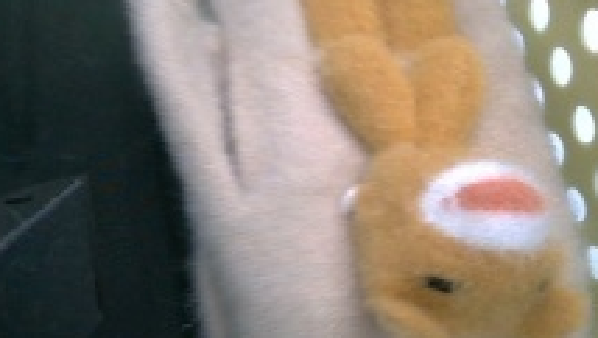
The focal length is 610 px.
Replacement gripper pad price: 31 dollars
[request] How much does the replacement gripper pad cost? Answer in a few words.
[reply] 31 dollars
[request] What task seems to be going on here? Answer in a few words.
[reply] Unclear, perhaps handling soft fabric items
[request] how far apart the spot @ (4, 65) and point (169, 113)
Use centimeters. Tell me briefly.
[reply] ~4.5 centimetres
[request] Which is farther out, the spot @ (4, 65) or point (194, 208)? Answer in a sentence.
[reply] The spot @ (4, 65) lies farther out.
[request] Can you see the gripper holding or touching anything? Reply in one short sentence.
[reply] No gripper can be clearly made out, so I can't tell whether it is holding anything.
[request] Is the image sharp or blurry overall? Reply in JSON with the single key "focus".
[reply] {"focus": "blurry"}
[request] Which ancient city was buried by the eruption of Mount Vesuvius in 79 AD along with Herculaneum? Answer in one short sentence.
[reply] Pompeii was buried by that eruption.
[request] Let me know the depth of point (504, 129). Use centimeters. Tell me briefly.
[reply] 14.0 centimetres or so.
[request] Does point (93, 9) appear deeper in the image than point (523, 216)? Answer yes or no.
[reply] yes
